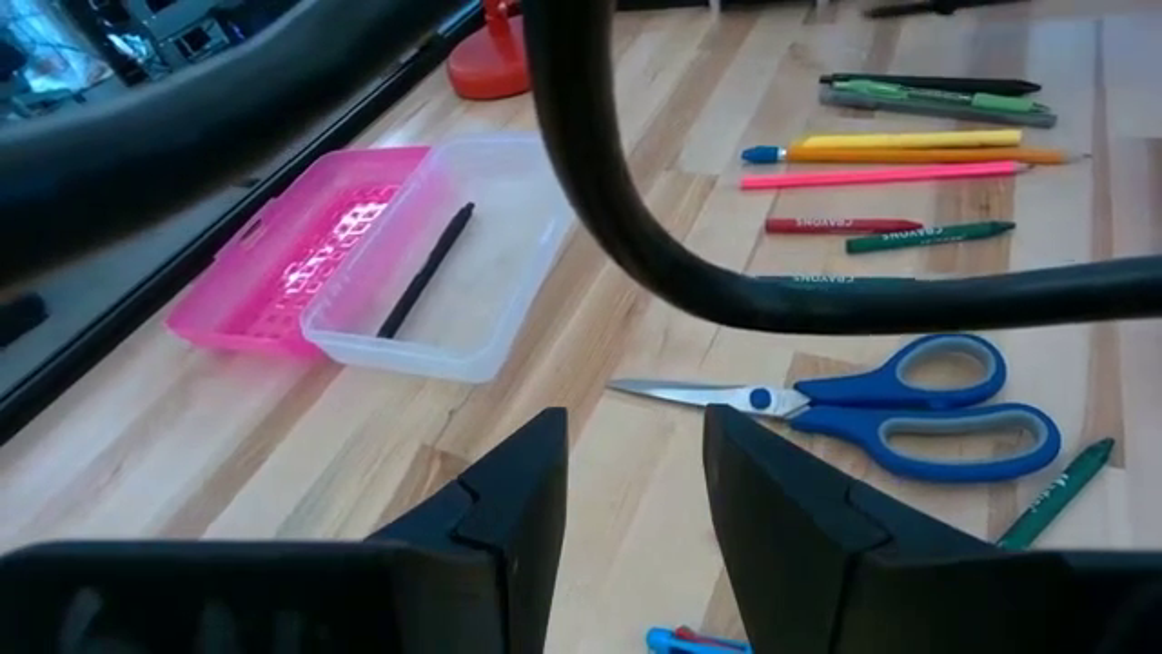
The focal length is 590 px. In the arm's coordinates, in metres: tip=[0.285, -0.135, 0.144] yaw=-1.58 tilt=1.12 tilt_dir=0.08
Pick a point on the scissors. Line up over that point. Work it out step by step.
Scissors: pixel (892, 400)
Spot straight below the gripper: below the picture
Error right in the picture ≈ 0.103 m
Error up in the picture ≈ 0.098 m
Picture right, in the arm's axes = (cos(yaw), sin(yaw)) = (cos(-1.58), sin(-1.58)) = (-0.009, -1.000)
Picture up, in the arm's axes = (-sin(yaw), cos(yaw)) = (1.000, -0.009)
Move = error right × picture right + error up × picture up = 0.103 × (-0.009, -1.000) + 0.098 × (1.000, -0.009) = (0.097, -0.104) m
Target = tip + move = (0.285, -0.135) + (0.097, -0.104) = (0.382, -0.239) m
Distance to move = √(0.097² + (-0.104)²) = 0.142 m
Lined up to begin with (within 0.02 m)? 0.142 ≥ 0.02, so no
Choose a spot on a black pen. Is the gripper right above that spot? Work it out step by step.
Black pen: pixel (427, 269)
Spot straight below the gripper: below the picture
Error right in the picture ≈ -0.151 m
Error up in the picture ≈ 0.253 m
Picture right, in the arm's axes = (cos(yaw), sin(yaw)) = (cos(-1.58), sin(-1.58)) = (-0.009, -1.000)
Picture up, in the arm's axes = (-sin(yaw), cos(yaw)) = (1.000, -0.009)
Move = error right × picture right + error up × picture up = -0.151 × (-0.009, -1.000) + 0.253 × (1.000, -0.009) = (0.254, 0.149) m
Target = tip + move = (0.285, -0.135) + (0.254, 0.149) = (0.539, 0.014) m
Distance to move = √(0.254² + 0.149²) = 0.294 m
Lined up (within 0.02 m)? 0.294 ≥ 0.02, so no
